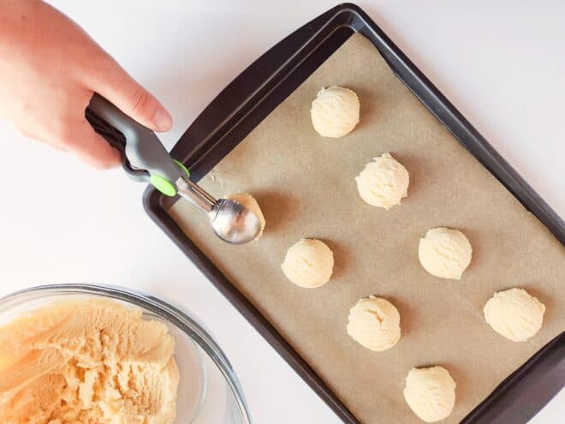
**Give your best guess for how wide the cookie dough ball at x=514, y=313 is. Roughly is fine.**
Approximately 0.05 m

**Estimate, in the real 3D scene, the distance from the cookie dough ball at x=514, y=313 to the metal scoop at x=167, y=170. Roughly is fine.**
Approximately 0.29 m

